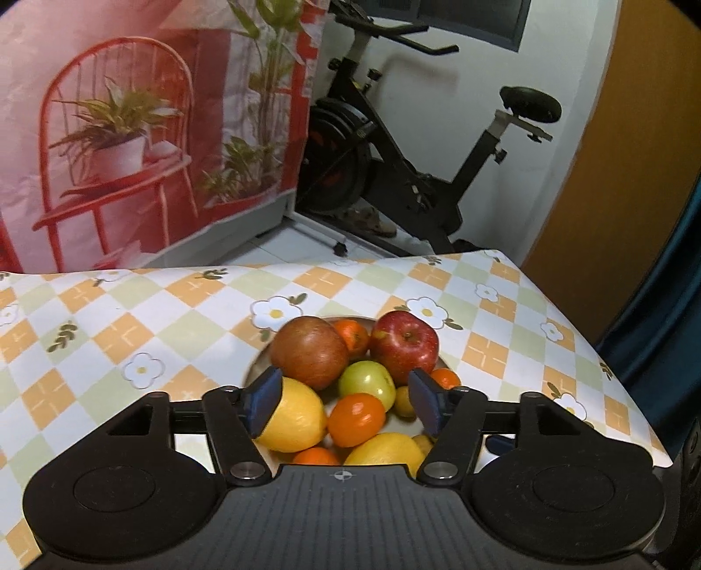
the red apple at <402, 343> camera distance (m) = 0.272
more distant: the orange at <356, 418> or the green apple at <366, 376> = green apple
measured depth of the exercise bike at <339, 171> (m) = 1.229
